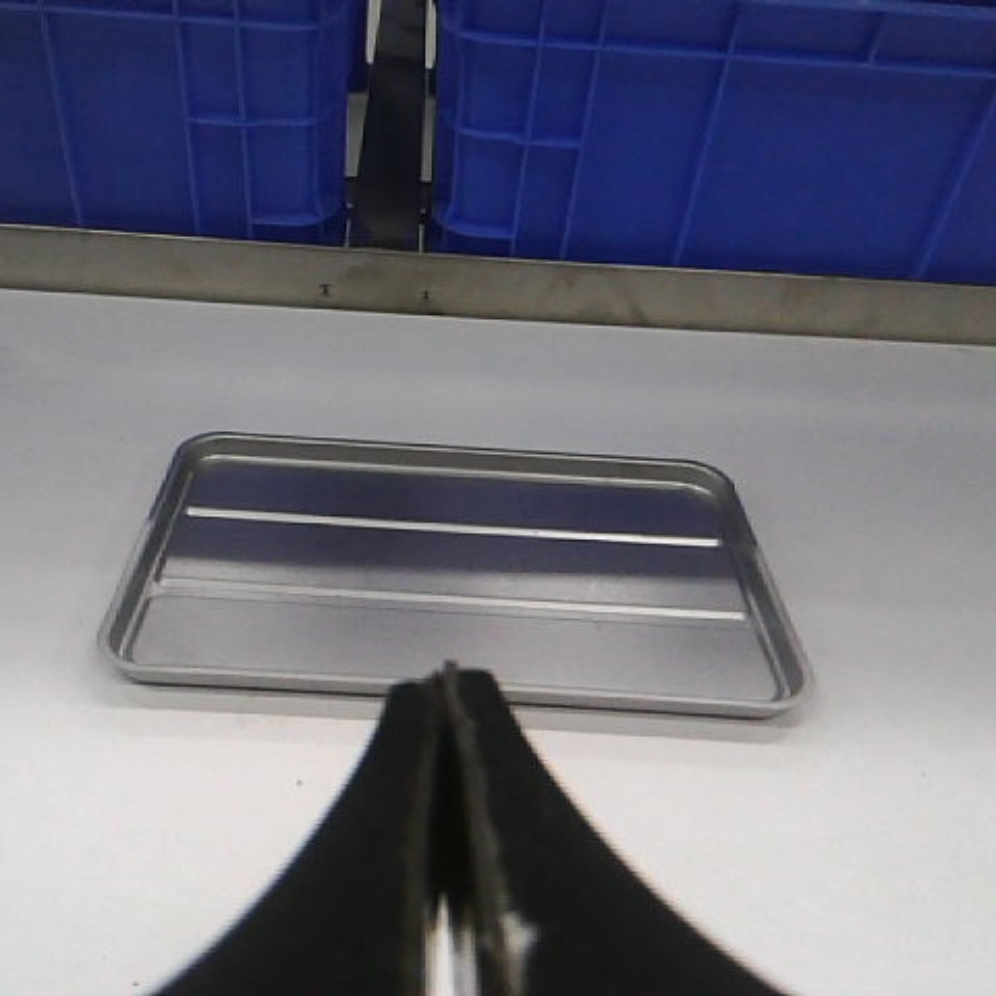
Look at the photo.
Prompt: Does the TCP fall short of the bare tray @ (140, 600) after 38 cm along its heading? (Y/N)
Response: N

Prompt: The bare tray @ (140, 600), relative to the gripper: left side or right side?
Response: Left

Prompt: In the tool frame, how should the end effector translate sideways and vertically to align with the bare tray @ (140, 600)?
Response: Left: 10.6 cm; down: 9.9 cm

